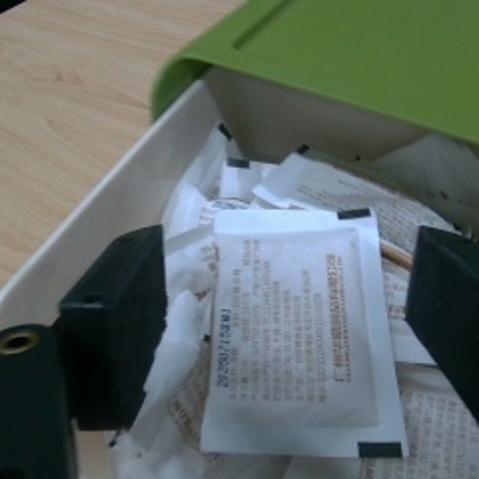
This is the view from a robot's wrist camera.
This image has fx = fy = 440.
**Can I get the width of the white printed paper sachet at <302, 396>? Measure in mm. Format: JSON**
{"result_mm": 48}

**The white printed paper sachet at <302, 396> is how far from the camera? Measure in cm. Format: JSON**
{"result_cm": 11.2}

